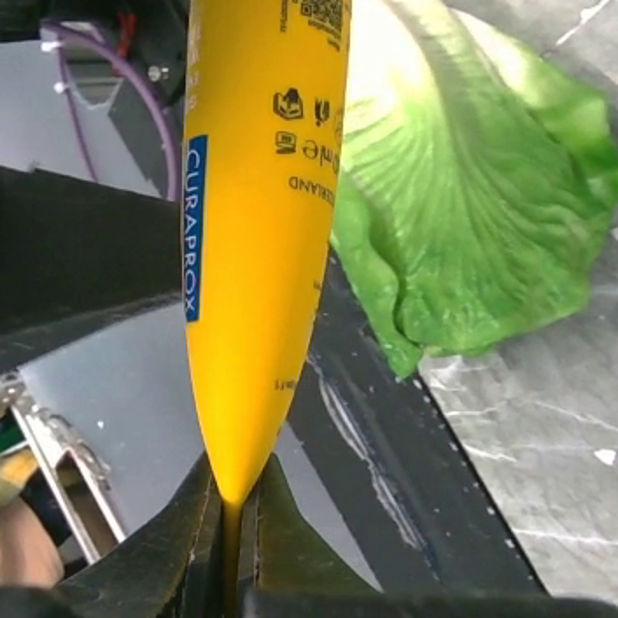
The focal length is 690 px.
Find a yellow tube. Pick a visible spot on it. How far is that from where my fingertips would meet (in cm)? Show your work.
Where the fingertips would meet: pixel (240, 465), depth ~ 14.9 cm
Yellow tube: pixel (270, 23), depth ~ 11.4 cm
Ahead = object depth - fingertip depth = 11.4 - 14.9 = -3.5 cm
Right of the fingertips ~ 0.6 cm
Down from the fingertips ~ -7.8 cm
Distance = sqrt(ahead**2 + right**2 + down**2) = sqrt((-3.5)**2 + 0.6**2 + (-7.8)**2) = 8.6 cm
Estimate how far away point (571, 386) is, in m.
0.34
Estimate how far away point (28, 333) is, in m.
0.15
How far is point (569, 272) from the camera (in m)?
0.27
